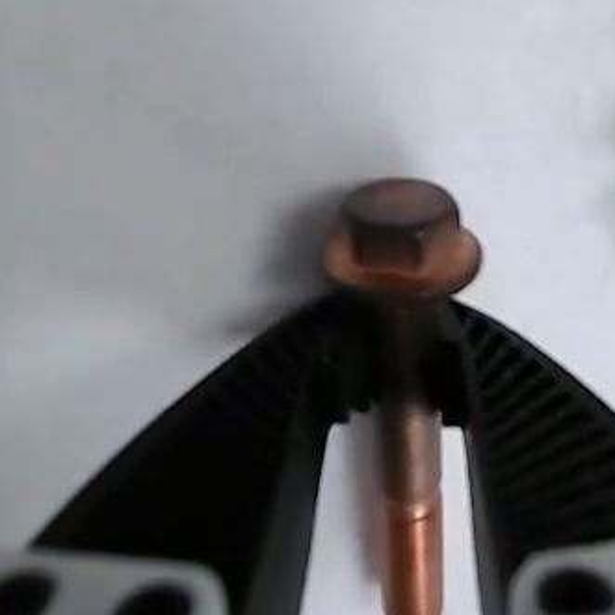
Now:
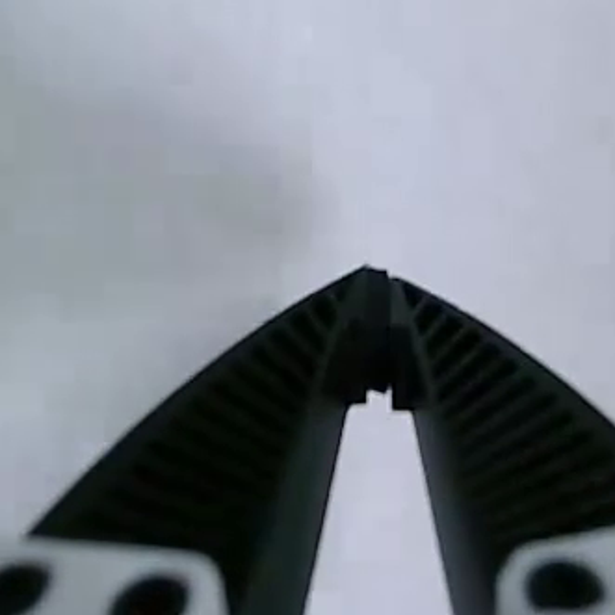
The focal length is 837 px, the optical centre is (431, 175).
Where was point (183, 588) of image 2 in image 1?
on the gripper
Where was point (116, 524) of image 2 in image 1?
on the gripper
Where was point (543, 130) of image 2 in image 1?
out of view
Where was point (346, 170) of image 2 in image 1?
out of view
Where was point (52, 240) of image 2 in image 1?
out of view
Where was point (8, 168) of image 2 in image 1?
out of view
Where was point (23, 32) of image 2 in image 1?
out of view
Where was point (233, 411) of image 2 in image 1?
on the gripper
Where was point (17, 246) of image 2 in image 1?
out of view
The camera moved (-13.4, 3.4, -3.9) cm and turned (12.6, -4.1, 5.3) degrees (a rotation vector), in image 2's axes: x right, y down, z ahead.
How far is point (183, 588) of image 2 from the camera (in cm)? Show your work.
In image 1: it moves with the camera, so can't triangulate
Estimated depth ~ 7.2 cm
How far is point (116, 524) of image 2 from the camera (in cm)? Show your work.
In image 1: it moves with the camera, so can't triangulate
Estimated depth ~ 8.2 cm
